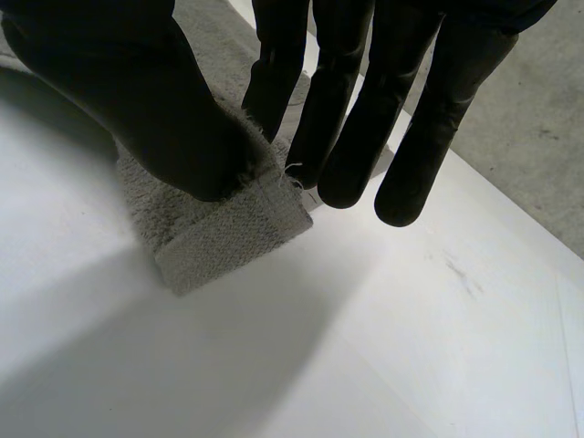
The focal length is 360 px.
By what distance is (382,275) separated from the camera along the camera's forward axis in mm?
239

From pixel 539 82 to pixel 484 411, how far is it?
535 millimetres

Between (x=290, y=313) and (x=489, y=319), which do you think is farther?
(x=489, y=319)

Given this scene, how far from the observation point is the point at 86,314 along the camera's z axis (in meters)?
0.129

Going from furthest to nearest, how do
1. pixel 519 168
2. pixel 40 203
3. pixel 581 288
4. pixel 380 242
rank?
pixel 519 168, pixel 581 288, pixel 380 242, pixel 40 203

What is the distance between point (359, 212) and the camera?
0.929 feet

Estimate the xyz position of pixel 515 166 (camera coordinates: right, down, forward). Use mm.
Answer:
(373, -82, 587)

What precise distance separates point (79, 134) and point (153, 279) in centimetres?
9.6

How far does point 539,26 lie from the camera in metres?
0.520

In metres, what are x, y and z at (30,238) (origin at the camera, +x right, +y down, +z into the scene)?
(-0.100, 0.009, 0.138)

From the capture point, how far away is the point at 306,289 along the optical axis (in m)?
0.192

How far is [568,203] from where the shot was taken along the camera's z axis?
0.563 m

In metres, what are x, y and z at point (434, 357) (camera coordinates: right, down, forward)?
(0.085, 0.082, 0.208)

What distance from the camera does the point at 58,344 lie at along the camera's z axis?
0.119 meters

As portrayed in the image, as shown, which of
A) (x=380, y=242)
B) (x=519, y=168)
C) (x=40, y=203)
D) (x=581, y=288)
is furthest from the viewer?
(x=519, y=168)

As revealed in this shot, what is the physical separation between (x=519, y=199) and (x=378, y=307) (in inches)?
20.32

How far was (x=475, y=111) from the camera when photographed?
594 mm

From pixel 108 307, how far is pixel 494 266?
1.116 feet

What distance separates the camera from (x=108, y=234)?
157 mm

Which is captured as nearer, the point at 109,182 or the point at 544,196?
the point at 109,182

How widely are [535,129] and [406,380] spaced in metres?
0.543

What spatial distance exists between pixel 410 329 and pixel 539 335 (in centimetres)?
16.2

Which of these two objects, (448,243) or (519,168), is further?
(519,168)
